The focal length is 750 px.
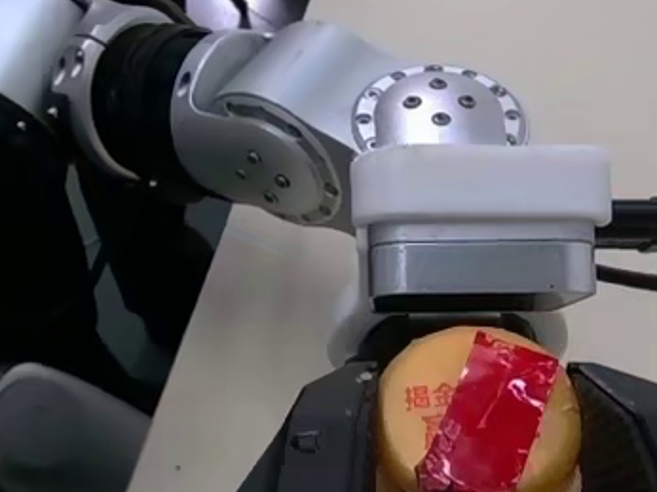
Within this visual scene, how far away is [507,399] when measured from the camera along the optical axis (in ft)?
0.303

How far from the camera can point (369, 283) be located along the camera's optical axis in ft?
0.453

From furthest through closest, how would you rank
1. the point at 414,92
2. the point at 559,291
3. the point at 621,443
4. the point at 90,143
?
the point at 90,143
the point at 414,92
the point at 559,291
the point at 621,443

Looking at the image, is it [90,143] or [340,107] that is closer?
[340,107]

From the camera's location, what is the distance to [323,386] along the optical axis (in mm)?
90

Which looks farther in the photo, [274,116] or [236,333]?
[236,333]

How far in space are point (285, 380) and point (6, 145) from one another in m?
0.143

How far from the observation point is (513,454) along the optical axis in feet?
0.288

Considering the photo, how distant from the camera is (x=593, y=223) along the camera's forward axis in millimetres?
132

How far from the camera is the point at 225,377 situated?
32.6 cm

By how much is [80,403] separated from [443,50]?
0.323 meters

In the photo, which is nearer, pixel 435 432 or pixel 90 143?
pixel 435 432

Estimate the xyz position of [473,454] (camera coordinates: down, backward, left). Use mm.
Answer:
(25, -88, -18)

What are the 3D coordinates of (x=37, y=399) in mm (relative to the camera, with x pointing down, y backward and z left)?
(94, -460, 175)

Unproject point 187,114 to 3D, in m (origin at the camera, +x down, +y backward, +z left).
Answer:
(-0.042, -0.251, 0.045)

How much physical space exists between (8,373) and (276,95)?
1.011 feet

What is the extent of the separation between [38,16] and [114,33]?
0.114 ft

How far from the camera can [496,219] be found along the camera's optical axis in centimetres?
13.1

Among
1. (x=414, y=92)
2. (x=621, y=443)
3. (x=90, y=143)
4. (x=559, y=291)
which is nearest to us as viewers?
(x=621, y=443)

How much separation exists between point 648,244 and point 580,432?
8.1 centimetres

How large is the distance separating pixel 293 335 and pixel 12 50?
0.514 ft

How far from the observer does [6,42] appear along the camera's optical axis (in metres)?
0.294

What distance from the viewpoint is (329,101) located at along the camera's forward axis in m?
0.228
